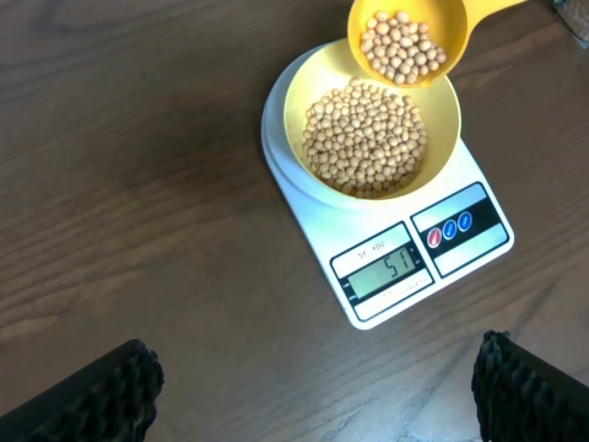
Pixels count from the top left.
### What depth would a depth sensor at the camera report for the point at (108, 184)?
34.5 centimetres

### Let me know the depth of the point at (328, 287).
32.4 centimetres

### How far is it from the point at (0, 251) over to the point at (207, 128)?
19.5 centimetres

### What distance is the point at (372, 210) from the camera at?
31.0 centimetres

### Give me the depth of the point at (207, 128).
35.4 centimetres

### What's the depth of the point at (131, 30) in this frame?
37.5 centimetres

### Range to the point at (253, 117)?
35.5 centimetres

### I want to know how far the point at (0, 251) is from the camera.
33.5 centimetres

